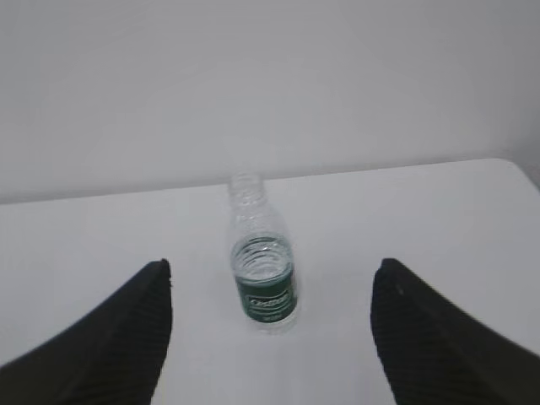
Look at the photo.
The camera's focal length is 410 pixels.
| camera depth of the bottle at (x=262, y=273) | 36.8 cm |
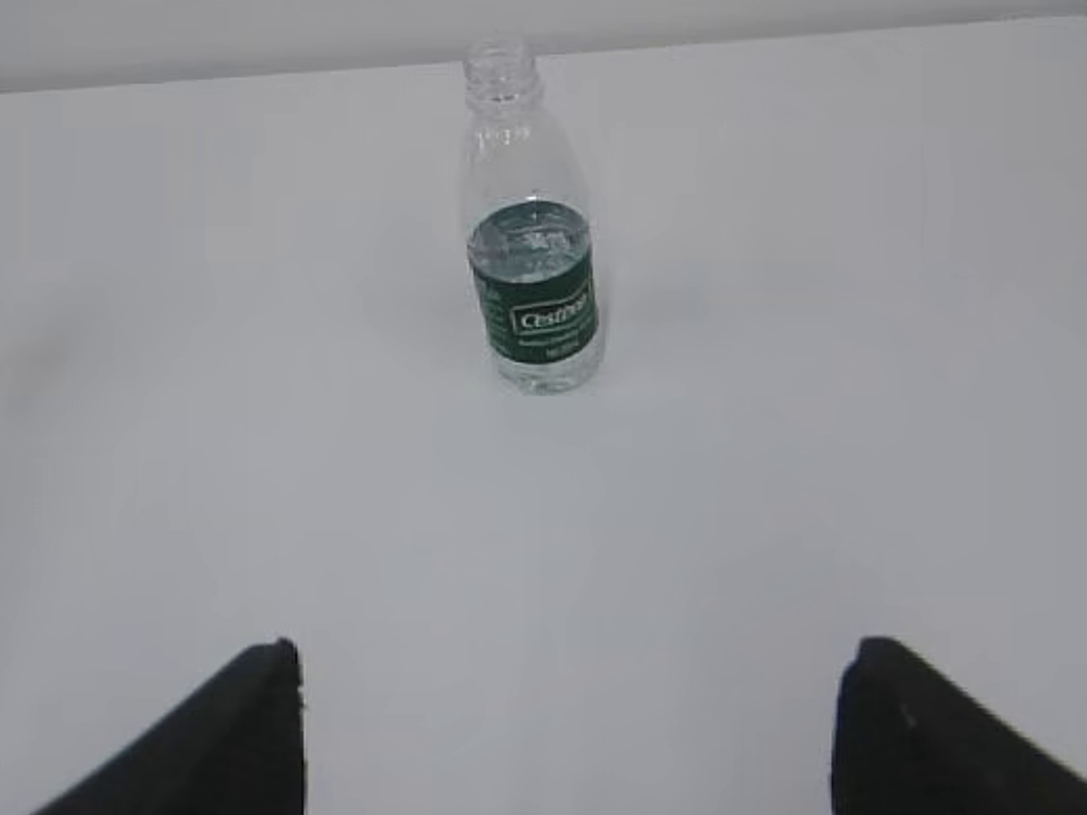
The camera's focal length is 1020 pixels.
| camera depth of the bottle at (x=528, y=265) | 46.1 cm |
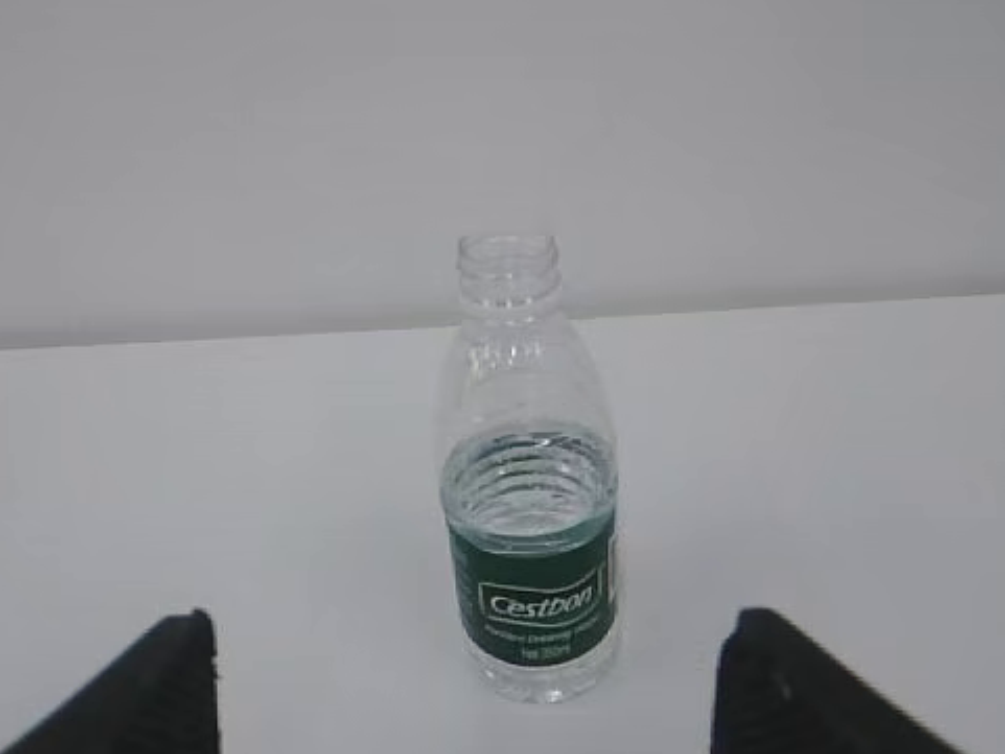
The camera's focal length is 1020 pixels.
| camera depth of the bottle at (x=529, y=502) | 32.8 cm |
